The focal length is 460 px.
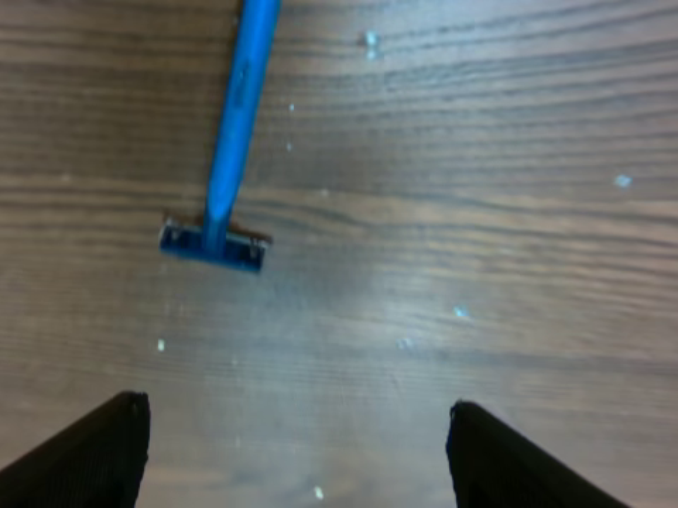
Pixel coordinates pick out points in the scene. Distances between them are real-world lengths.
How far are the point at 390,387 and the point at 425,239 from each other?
0.077 meters

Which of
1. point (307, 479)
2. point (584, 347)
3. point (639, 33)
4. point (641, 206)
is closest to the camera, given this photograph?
point (639, 33)

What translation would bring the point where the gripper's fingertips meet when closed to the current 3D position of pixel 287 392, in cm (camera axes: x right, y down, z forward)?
(-1.5, 3.3, 12.4)

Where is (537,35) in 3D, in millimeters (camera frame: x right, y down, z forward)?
(64, -71, 155)

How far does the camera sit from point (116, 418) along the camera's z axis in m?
0.076

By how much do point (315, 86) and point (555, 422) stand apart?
194mm

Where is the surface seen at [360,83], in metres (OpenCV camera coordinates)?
(0.007, -0.058, 0.158)

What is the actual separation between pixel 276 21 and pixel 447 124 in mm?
68

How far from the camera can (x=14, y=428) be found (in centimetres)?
22.6

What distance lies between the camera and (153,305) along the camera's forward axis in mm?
195

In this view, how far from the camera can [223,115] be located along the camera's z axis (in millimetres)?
146

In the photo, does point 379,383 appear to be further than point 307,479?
No

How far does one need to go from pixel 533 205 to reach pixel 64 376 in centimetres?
22.4

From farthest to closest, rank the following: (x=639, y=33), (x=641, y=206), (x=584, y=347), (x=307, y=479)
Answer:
(x=307, y=479) → (x=584, y=347) → (x=641, y=206) → (x=639, y=33)

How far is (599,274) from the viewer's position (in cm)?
19.6

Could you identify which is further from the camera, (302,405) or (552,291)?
(302,405)

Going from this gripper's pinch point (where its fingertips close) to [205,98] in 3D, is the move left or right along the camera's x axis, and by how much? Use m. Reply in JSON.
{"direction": "left", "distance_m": 0.037}

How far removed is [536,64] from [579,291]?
0.095 m

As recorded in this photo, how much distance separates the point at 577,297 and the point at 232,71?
16.3 cm

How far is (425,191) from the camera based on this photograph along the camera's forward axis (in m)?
0.177

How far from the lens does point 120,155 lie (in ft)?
0.542

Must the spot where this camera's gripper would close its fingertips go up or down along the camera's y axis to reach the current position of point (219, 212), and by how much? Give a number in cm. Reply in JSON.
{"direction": "up", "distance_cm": 4.9}

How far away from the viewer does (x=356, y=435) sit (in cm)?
23.3

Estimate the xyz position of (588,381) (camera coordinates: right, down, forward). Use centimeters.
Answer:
(11.4, 5.9, 22.1)

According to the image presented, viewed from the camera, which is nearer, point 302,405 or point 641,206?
point 641,206

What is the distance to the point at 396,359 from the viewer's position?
0.695 feet

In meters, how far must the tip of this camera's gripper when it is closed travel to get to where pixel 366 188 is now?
0.102
